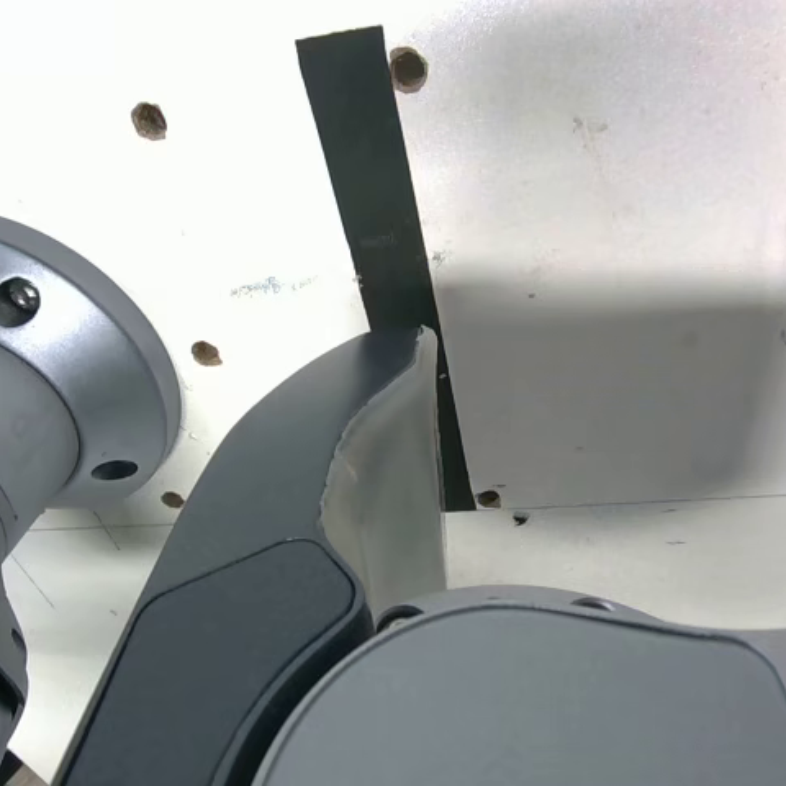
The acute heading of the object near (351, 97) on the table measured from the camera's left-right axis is 77 deg.
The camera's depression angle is 53 deg.
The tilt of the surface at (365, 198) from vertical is 90 deg.
